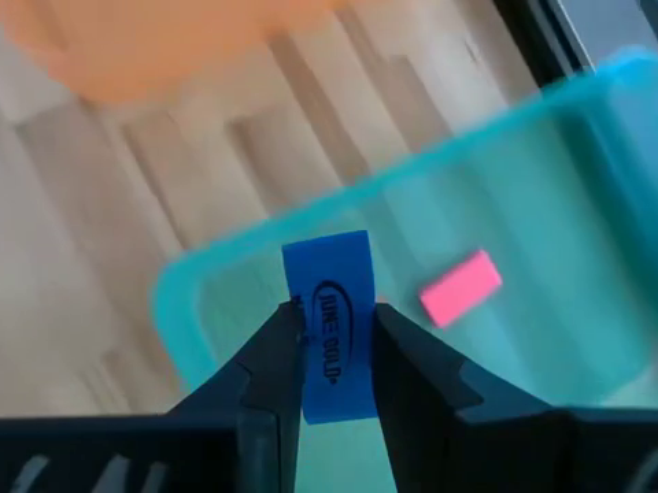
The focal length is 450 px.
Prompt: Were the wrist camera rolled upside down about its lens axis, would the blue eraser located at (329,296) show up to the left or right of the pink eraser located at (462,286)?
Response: right

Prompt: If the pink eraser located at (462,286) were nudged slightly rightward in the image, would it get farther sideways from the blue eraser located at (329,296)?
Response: yes

